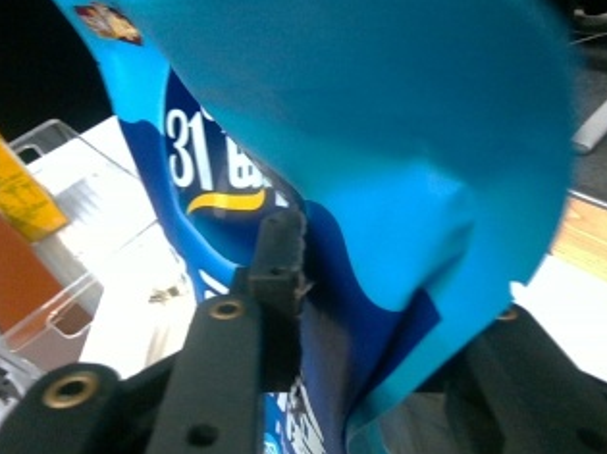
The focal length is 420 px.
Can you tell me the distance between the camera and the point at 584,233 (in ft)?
1.12

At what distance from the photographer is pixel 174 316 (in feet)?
0.88

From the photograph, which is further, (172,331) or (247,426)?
(172,331)

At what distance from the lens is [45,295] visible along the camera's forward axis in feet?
0.98

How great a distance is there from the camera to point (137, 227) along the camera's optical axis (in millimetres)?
423

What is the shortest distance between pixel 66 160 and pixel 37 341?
1.113ft

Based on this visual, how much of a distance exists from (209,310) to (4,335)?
267mm

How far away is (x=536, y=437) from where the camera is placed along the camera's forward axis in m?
0.05

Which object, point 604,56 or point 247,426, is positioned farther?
point 604,56

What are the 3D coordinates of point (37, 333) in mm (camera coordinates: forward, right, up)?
(276, -178, -72)

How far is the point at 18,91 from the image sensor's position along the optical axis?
41.38 inches

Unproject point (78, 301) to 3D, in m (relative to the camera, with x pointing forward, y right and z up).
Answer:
(0.290, -0.158, -0.052)

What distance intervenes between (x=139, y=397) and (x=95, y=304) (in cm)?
27.5

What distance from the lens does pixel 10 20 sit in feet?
3.18

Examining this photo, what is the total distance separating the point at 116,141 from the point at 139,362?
407mm

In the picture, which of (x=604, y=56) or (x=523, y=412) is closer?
(x=523, y=412)

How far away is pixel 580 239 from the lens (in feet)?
1.11

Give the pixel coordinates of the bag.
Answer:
(351, 120)
